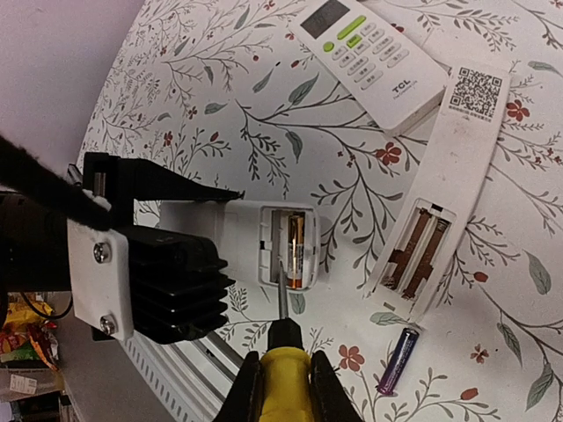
Distance of the spot at (435, 51) from the lens? Measure in meters. Answer: 0.164 m
Of the spot at (379, 97) and the spot at (244, 163), is the latter farther from the camera? Answer: yes
Determine whether the spot at (325, 173) or the spot at (521, 216) is closer to the camera. Answer: the spot at (521, 216)
How long would a straight line from the spot at (325, 173) to the spot at (360, 262) be? Measure in meters. Answer: 0.064 m
distance from camera to the spot at (354, 253)? Measure in meters. Answer: 0.183 m
Checking: how far is the spot at (360, 262) from my camera right now? Measure in meters. Answer: 0.180 m
